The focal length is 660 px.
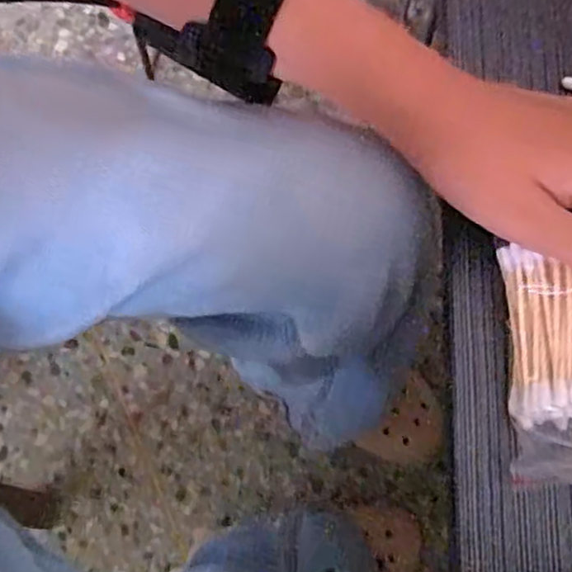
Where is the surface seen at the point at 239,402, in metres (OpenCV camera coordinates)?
(-0.051, 0.132, 0.735)

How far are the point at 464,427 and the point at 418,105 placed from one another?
0.138 m

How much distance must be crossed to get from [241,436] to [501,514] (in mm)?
480

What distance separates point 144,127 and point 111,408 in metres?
0.489

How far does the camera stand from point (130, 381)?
2.406 ft

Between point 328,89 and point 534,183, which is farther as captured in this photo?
point 328,89

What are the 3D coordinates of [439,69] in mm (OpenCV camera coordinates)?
(59, -82, 255)

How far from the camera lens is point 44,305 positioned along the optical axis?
1.027ft

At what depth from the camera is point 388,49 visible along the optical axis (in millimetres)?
254

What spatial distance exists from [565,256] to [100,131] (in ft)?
0.679

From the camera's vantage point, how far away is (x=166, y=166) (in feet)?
0.964

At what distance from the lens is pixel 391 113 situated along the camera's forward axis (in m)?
0.254

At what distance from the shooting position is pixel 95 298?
1.000ft

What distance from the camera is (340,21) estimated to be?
0.831 feet

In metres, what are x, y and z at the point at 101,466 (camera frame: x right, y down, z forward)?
(-0.199, 0.197, 0.709)

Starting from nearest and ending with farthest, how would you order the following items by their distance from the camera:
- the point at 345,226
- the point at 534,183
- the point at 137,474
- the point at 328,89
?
the point at 534,183, the point at 328,89, the point at 345,226, the point at 137,474

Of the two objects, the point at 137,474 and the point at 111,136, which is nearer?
the point at 111,136

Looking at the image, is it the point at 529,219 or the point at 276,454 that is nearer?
the point at 529,219

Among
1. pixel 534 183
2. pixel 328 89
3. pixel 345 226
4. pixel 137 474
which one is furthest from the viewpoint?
pixel 137 474

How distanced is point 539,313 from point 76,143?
0.215 meters

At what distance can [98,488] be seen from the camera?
71.2 centimetres

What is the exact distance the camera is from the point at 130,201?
29.4 centimetres

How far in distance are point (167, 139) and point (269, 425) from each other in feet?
1.591
